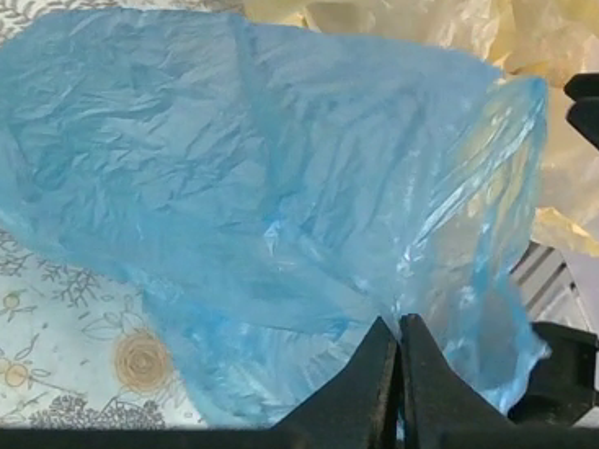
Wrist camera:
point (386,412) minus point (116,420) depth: -36.1 cm.
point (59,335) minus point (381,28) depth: -17.9 cm.
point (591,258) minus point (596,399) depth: 32.9 cm.
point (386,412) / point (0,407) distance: 37.5 cm.
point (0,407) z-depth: 41.3 cm.
